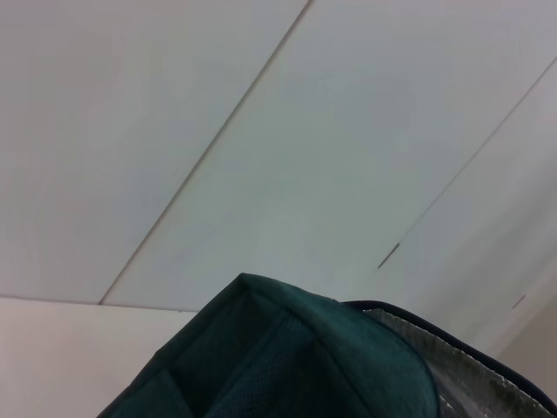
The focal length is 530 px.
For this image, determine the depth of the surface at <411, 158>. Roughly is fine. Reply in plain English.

From the lens, the surface at <411, 158> is about 57 cm away.

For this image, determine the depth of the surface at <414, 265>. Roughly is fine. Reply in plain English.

From the lens, the surface at <414, 265> is about 76 cm away.

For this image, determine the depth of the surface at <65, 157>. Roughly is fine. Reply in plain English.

From the lens, the surface at <65, 157> is about 33 cm away.

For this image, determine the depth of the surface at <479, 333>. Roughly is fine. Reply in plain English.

From the lens, the surface at <479, 333> is about 124 cm away.

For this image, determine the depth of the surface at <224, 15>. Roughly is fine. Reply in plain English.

From the lens, the surface at <224, 15> is about 33 cm away.

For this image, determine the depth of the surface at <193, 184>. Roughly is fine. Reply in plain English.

From the lens, the surface at <193, 184> is about 41 cm away.

